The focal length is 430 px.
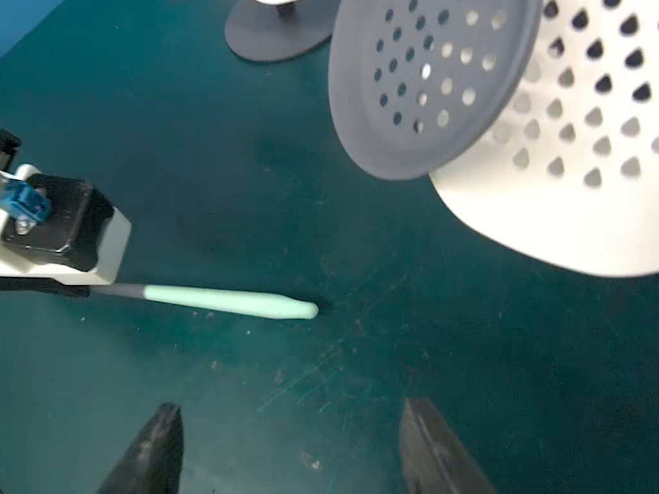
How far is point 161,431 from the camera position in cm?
8.5

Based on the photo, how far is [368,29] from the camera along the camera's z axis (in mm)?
196

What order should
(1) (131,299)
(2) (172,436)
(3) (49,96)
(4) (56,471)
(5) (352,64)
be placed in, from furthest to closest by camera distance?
(3) (49,96) > (1) (131,299) > (4) (56,471) > (5) (352,64) > (2) (172,436)

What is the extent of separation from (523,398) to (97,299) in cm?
28.7

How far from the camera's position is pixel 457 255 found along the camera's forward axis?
280 mm

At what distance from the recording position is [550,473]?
226 mm

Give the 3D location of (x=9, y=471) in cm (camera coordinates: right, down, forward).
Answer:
(-20.7, 13.4, 27.4)

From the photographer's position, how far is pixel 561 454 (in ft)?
0.751

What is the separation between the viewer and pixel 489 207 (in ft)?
0.636

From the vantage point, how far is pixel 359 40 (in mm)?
198

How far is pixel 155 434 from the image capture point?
8.2 centimetres

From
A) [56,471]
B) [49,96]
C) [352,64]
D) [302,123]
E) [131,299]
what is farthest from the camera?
[49,96]

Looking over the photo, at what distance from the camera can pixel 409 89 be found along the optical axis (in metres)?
0.178

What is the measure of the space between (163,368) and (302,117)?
21.1cm

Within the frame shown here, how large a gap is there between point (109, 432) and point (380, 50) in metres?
0.265

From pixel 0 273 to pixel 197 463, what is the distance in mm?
148

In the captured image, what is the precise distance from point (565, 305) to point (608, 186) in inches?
3.91

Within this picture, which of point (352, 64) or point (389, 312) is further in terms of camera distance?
point (389, 312)

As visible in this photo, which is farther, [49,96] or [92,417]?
[49,96]

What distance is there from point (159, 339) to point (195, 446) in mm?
71

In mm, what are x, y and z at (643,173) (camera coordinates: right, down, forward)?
(110, -26, 165)

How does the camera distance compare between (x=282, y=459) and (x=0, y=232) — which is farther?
(x=282, y=459)

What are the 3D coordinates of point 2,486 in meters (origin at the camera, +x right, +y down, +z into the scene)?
(-0.209, 0.141, 0.271)
